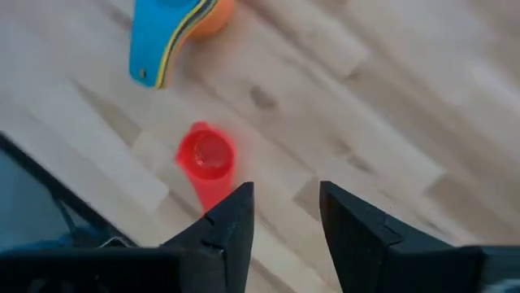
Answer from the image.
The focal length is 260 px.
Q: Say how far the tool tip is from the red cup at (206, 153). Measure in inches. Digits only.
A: 7.8
